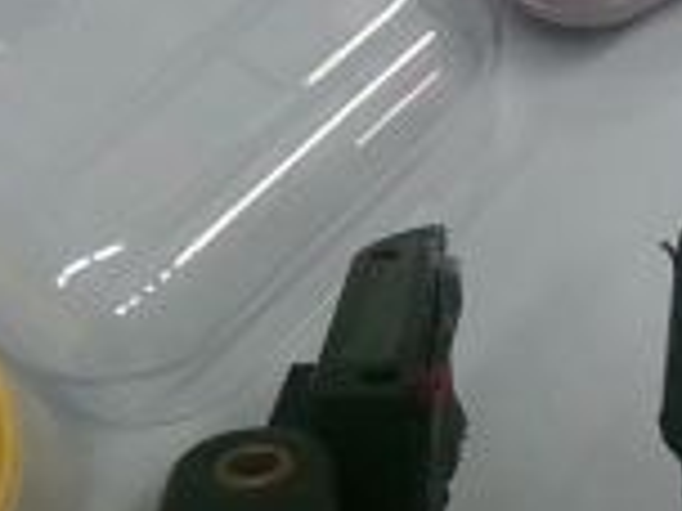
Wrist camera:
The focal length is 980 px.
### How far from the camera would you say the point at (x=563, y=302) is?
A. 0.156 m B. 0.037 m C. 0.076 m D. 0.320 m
A. 0.156 m

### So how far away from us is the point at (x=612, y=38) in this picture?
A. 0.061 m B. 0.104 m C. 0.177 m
C. 0.177 m

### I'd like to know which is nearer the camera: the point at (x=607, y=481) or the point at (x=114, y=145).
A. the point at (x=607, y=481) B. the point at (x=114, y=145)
A. the point at (x=607, y=481)

